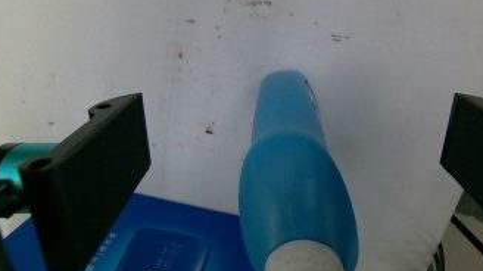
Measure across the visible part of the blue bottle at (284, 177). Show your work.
Physical size ≈ 4.4 cm
Endpoints: (240, 185), (336, 169)
Size in the image = sqrt((336 - 240)^2 + (185 - 169)^2) = 97 px
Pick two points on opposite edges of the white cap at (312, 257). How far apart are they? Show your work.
Physical size ≈ 2.8 cm
Endpoints: (268, 257), (337, 257)
Size in the image = 337 - 268 = 69 px
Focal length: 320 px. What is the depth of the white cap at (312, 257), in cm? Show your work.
Distance from the camera = focal length * physical size / size in the image = 320 * 2.8 / 69 = 13.0 cm
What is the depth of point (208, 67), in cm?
28.7
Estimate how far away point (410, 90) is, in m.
0.289
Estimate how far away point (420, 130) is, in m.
0.300
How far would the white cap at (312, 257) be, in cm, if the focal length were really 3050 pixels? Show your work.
Distance from the camera = focal length * physical size / size in the image = 3050 * 2.8 / 69 = 123.8 cm
